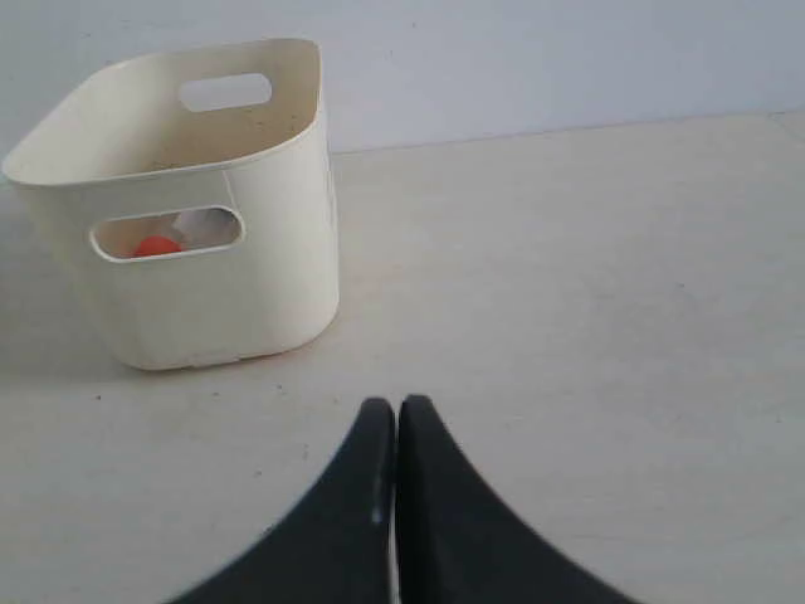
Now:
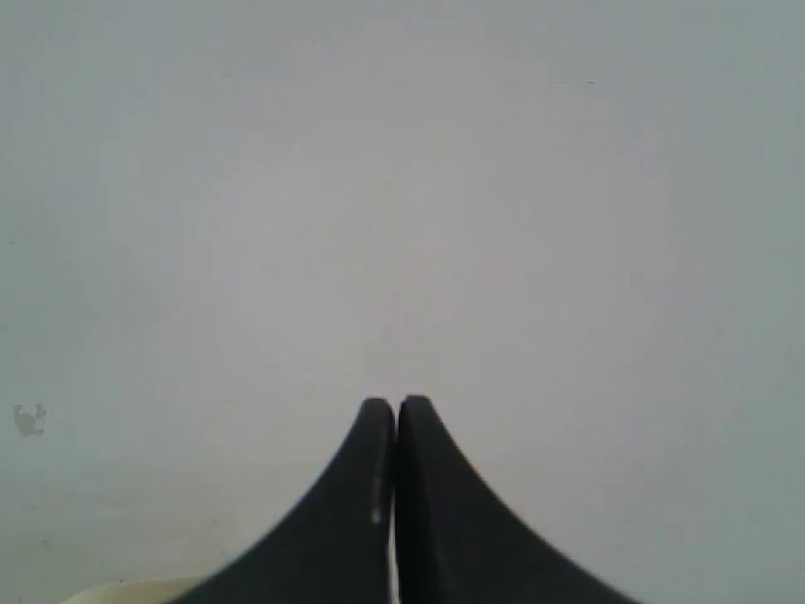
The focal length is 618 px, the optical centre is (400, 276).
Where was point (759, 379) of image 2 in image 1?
out of view
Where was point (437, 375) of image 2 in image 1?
out of view
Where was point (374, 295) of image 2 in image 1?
out of view
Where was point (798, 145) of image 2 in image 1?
out of view
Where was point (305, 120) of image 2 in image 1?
out of view
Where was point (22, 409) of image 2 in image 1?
out of view
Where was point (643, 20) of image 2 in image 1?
out of view
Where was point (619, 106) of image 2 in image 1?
out of view
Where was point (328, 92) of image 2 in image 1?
out of view
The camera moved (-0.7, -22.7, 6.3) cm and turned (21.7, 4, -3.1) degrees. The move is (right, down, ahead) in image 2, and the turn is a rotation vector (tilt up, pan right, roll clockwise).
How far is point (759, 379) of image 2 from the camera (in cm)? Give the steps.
Same point in image 1: out of view, so can't triangulate
Depth by eye: about 54.9 cm
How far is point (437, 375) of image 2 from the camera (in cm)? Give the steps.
Same point in image 1: out of view, so can't triangulate
Depth by eye: about 53.4 cm
